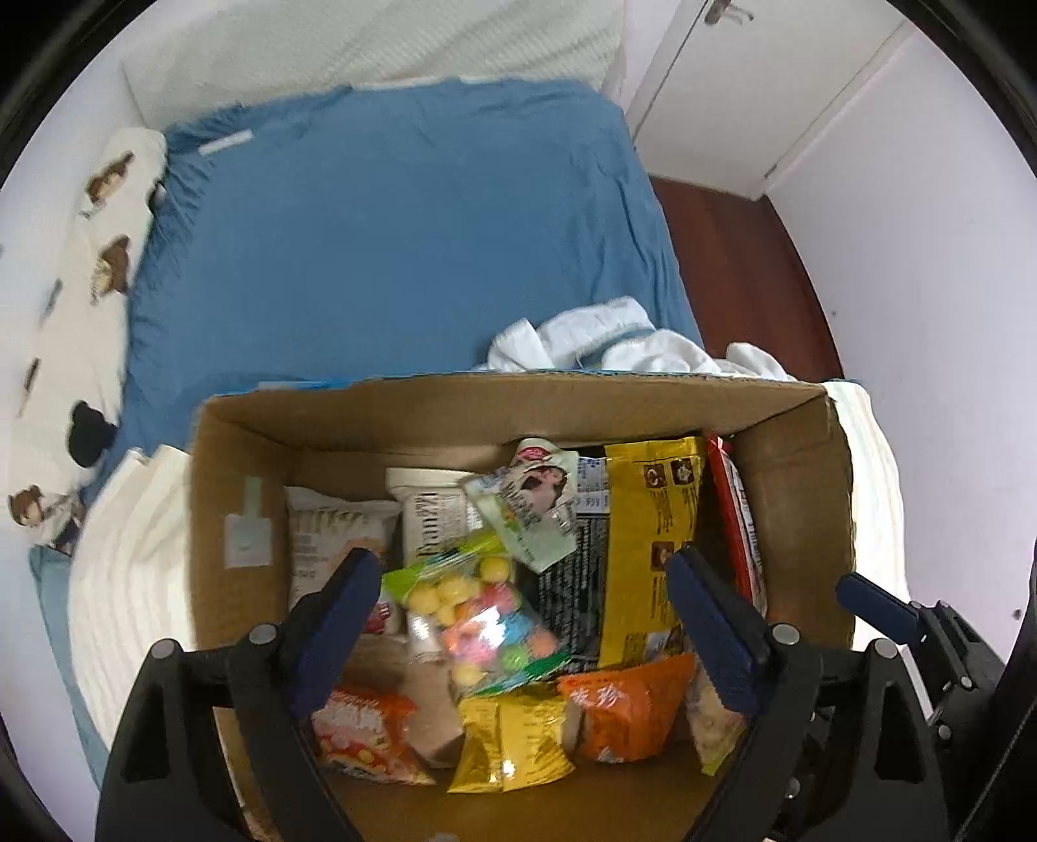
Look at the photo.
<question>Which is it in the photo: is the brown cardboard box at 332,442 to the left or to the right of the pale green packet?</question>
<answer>left</answer>
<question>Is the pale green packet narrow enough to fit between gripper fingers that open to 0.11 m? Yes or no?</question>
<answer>yes</answer>
